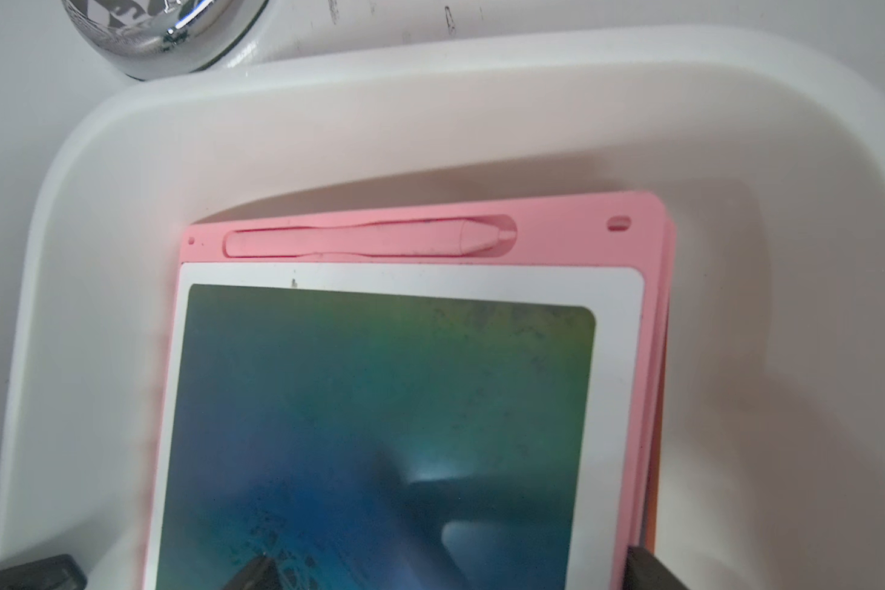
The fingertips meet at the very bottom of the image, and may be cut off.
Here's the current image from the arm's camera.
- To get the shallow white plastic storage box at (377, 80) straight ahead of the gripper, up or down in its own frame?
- You'd move up.
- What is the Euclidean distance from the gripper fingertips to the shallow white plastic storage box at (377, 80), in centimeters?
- 11.4 centimeters, roughly.
